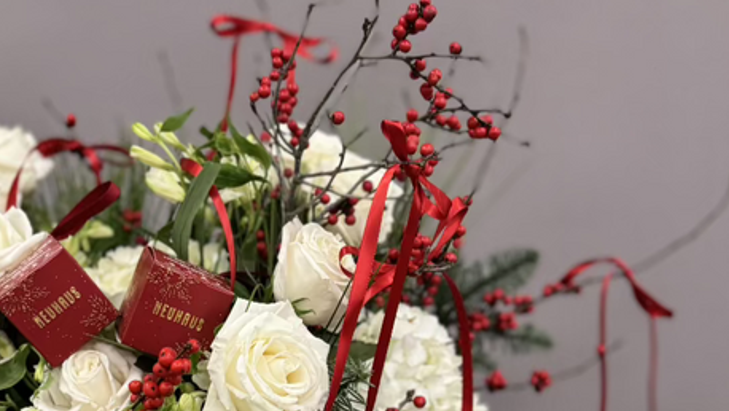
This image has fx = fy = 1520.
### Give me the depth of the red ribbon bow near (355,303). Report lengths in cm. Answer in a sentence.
The z-distance from the camera to the red ribbon bow near (355,303) is 99.8 centimetres.

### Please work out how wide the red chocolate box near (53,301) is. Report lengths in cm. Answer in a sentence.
To grasp the red chocolate box near (53,301), the gripper must open about 6.2 centimetres.

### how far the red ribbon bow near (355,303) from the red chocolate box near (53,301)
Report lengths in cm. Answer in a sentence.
The segment joining the red ribbon bow near (355,303) and the red chocolate box near (53,301) has a length of 21.3 centimetres.

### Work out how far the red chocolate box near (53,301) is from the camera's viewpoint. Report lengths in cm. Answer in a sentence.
The red chocolate box near (53,301) sits 104.8 centimetres from the camera.

